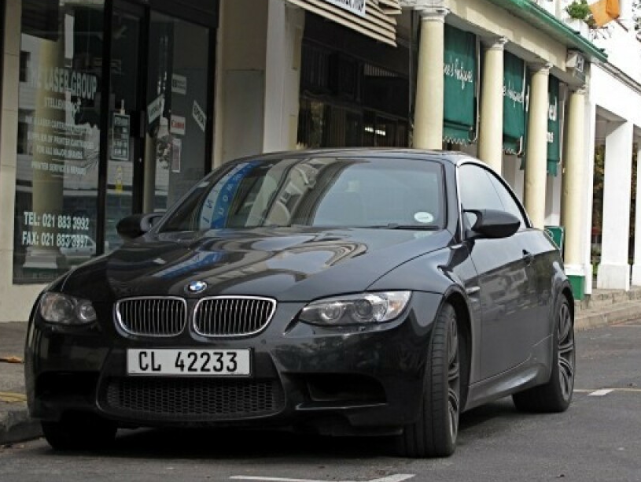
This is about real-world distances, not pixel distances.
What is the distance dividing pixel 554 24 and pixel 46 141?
42.7 ft

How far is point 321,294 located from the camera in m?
7.39

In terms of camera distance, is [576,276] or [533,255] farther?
[576,276]

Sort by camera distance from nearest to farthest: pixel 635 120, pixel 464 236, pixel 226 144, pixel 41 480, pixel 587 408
pixel 41 480, pixel 464 236, pixel 587 408, pixel 226 144, pixel 635 120

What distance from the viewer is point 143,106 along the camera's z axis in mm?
17285

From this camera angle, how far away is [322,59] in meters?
22.4

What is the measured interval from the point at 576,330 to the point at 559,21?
6.79m

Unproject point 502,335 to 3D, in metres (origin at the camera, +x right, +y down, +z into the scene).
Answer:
(1.04, 0.54, 8.92)

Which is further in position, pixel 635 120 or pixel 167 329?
pixel 635 120

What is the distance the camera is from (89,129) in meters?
16.2

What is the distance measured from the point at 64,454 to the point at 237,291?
1392mm

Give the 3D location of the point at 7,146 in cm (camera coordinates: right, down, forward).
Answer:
(-291, -88, 1469)

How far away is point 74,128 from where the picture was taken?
1591 cm

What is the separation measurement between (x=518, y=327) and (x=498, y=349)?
460 millimetres

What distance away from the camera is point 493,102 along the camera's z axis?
24.1m

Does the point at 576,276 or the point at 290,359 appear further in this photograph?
the point at 576,276

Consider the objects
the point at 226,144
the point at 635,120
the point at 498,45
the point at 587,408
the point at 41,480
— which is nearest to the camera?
the point at 41,480

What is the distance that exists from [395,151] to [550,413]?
2.21 meters

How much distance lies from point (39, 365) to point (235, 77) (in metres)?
12.0

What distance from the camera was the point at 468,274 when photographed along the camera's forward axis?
8295 millimetres

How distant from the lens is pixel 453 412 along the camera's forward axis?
25.9 feet

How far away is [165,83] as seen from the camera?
1787cm

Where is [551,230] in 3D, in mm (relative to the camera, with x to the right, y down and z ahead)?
(3771, -173, 25428)
